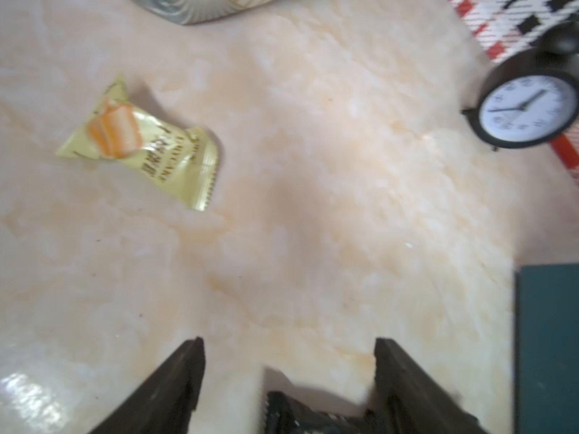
Query: If I'm looking through this camera, how far away is the surface at (511, 188)? Give it in inches. Digits only.
Result: 11.9
Query: depth of the surface at (22, 111)
Give it in inches. Digits only.
Result: 5.3
Query: Please compute the straight-line distance between the surface at (312, 384) and the surface at (511, 188). Give it in inches. Digits only.
Result: 12.7
Query: Out of the surface at (28, 409) and the surface at (312, 384), which is closer in?
Result: surface at (28, 409)
